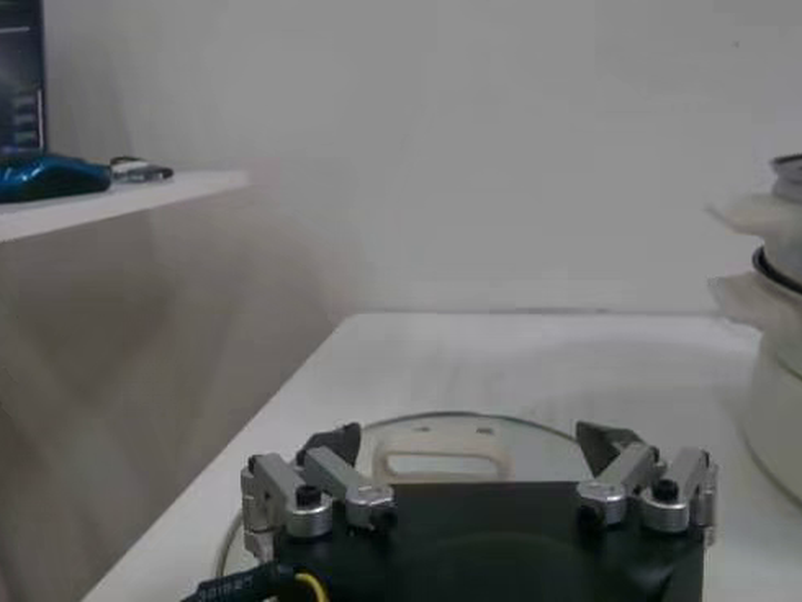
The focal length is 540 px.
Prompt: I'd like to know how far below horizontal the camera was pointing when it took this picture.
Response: 18°

